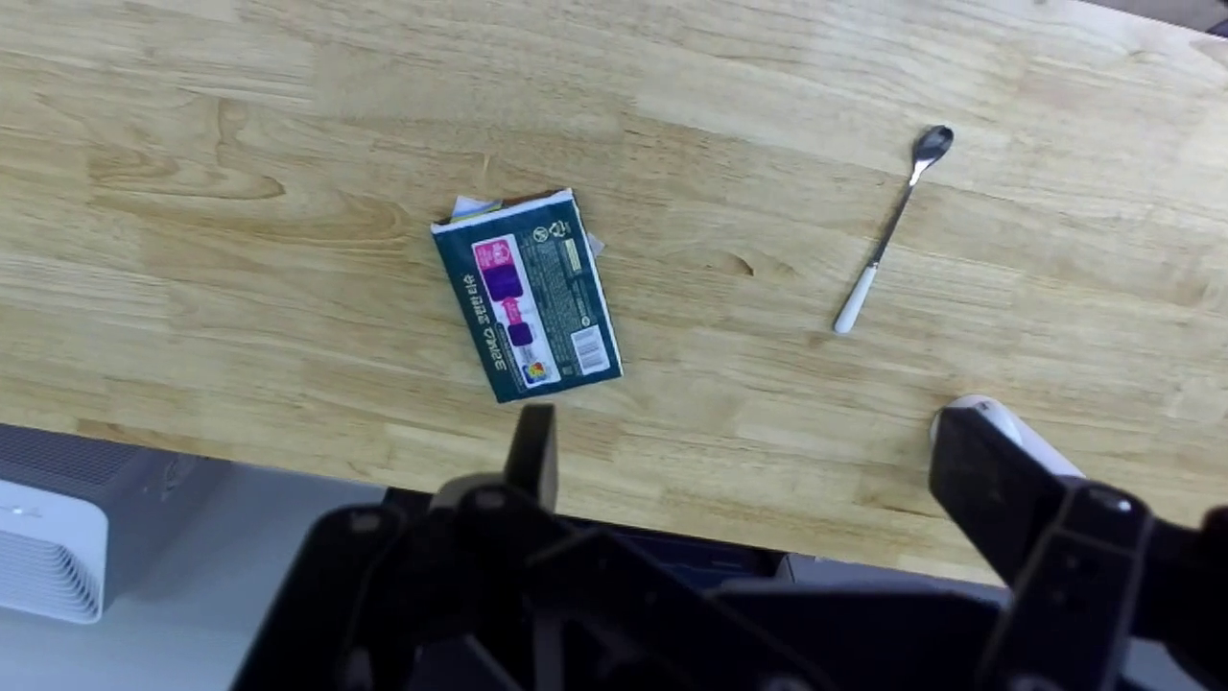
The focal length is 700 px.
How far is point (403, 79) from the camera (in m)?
0.51
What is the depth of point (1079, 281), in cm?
57.9
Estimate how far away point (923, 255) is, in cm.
56.9
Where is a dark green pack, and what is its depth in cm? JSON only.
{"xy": [538, 307], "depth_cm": 55.4}
